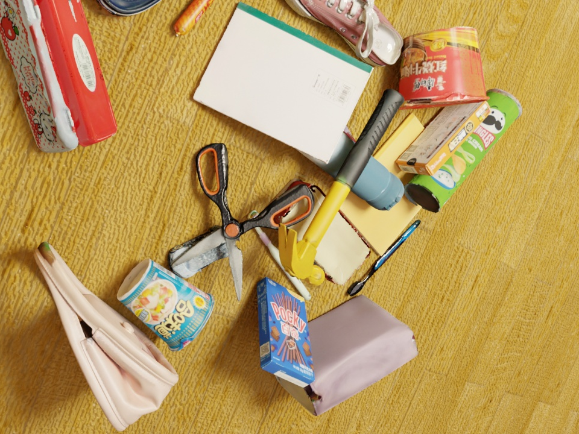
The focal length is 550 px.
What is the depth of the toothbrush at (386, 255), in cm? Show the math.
Edge pixels: (420, 222), (348, 295)
True span across the line of sight ≈ 18.0 cm
Span in the image = √((420 − 348)² + (295 − 222)²) = 103 px
Distance = focal length × true span / span in the image = 550 × 18.0 / 103 = 96.1 cm
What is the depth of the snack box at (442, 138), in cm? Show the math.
Edge pixels: (482, 101), (415, 174)
True span across the line of sight ≈ 16.1 cm
Span in the image = √((482 − 415)² + (174 − 101)²) = 99 px
Distance = focal length × true span / span in the image = 550 × 16.1 / 99 = 89.4 cm
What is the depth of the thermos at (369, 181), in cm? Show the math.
Edge pixels: (301, 153), (403, 195)
True span across the line of sight ≈ 16.9 cm
Span in the image = √((403 − 301)² + (195 − 153)²) = 110 px
Distance = focal length × true span / span in the image = 550 × 16.9 / 110 = 84.5 cm
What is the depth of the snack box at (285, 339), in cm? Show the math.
Edge pixels: (279, 284), (289, 382)
True span across the line of sight ≈ 14.9 cm
Span in the image = √((289 − 279)² + (382 − 284)²) = 99 px
Distance = focal length × true span / span in the image = 550 × 14.9 / 99 = 82.8 cm
